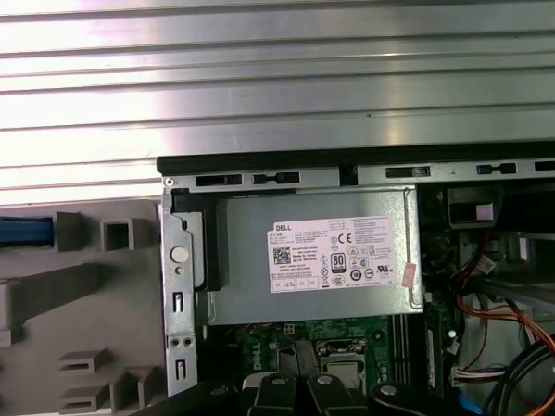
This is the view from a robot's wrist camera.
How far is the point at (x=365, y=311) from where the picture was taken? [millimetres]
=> About 222 mm.
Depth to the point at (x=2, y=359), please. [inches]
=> About 14.1 in.
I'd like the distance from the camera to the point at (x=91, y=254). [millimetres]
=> About 368 mm.
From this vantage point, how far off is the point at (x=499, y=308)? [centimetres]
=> About 34.1 cm.
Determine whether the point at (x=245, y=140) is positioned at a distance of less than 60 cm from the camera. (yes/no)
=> Yes.
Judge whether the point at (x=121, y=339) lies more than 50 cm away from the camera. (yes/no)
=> No.
